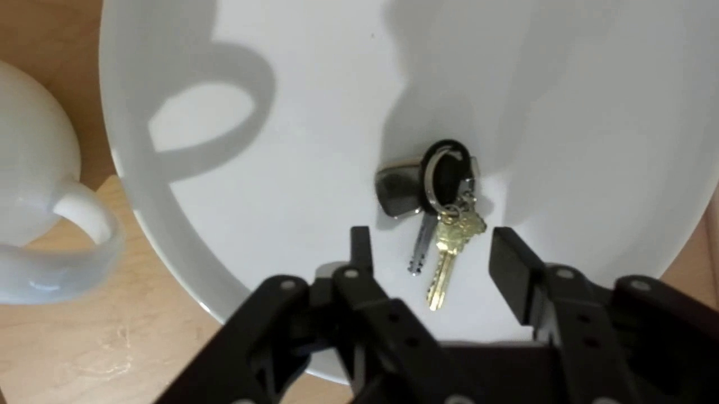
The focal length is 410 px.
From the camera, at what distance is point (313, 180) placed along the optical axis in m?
0.19

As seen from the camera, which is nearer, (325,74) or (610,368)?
(610,368)

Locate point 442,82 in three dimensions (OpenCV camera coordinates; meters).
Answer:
(0.037, -0.055, 0.187)

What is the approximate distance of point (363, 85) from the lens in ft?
0.60

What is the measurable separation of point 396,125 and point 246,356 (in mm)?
127

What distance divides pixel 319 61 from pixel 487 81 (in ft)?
0.25

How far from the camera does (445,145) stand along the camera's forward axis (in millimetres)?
186

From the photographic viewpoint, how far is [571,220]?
0.20 metres

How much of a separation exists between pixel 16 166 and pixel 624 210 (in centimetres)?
25.0

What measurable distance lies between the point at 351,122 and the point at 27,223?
0.13 m

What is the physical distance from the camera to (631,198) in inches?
7.65

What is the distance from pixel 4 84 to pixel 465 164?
0.600ft

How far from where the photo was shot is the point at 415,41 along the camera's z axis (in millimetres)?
183

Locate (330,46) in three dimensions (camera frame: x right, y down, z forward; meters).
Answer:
(-0.014, -0.069, 0.181)

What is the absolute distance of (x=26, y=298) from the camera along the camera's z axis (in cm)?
10.2

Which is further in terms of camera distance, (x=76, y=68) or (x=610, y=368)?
(x=76, y=68)

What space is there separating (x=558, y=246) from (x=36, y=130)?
225 millimetres

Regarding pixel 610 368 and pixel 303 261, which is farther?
pixel 303 261

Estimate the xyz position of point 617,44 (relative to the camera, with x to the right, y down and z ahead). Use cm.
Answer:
(11.6, -7.3, 18.7)

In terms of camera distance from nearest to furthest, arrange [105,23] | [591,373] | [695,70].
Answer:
1. [591,373]
2. [105,23]
3. [695,70]

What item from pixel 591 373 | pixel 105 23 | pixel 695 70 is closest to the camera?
pixel 591 373

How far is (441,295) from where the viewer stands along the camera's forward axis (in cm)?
19.6

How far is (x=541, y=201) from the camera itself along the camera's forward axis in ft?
0.64
